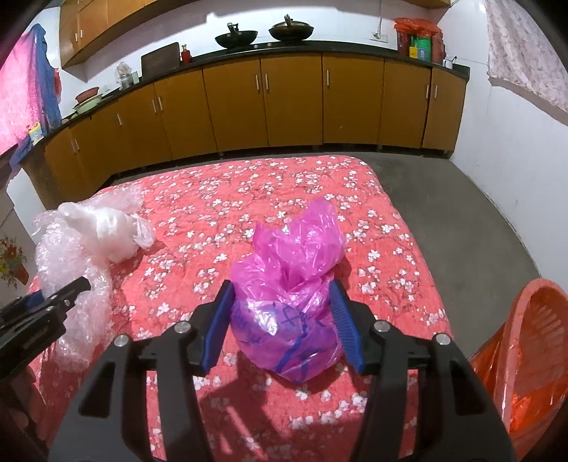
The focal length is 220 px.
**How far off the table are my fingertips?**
The drop is 24 millimetres.

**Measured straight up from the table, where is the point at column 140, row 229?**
Its height is 26 millimetres.

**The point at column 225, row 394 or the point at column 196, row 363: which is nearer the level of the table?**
It's the point at column 225, row 394.

